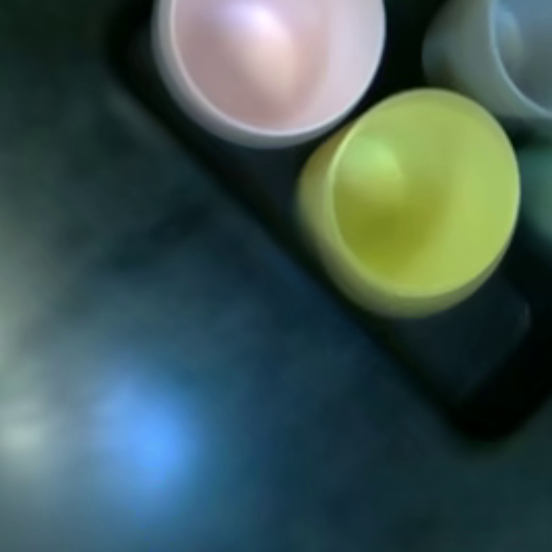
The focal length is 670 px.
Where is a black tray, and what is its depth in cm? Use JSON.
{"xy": [488, 354], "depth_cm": 35.8}
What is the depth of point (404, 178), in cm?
27.7
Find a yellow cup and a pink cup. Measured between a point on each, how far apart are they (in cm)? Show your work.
Yellow cup: pixel (410, 180), depth ≈ 27.6 cm
Pink cup: pixel (271, 5), depth ≈ 26.0 cm
Offset across the image ≈ 8.7 cm
Depth offset = 27.6 − 26.0 = 1.6 cm
Total distance = √(offset across the image² + depth offset²) = √(8.7² + 1.6²) = 8.8 cm
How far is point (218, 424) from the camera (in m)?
0.337
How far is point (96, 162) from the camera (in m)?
0.311
